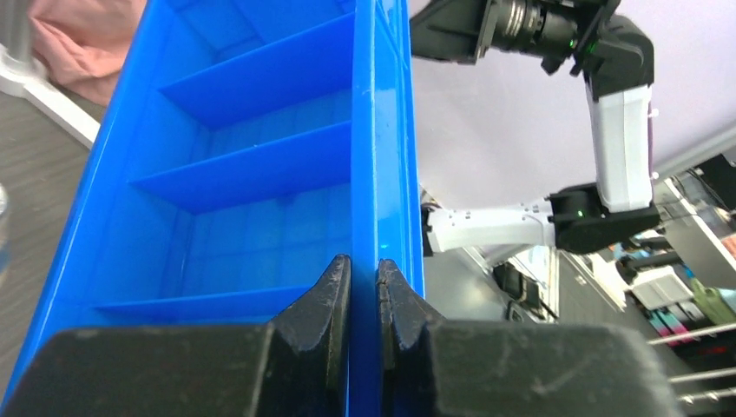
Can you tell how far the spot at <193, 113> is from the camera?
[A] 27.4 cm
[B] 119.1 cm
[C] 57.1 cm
[A] 27.4 cm
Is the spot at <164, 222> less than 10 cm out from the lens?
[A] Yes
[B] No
[B] No
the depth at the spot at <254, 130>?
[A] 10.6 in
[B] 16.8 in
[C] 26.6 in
[A] 10.6 in
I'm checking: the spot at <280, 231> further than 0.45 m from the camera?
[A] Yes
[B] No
[B] No
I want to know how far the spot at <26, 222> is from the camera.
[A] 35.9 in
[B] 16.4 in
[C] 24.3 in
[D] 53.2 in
[B] 16.4 in
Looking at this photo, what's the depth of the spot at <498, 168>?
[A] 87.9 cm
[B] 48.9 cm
[A] 87.9 cm
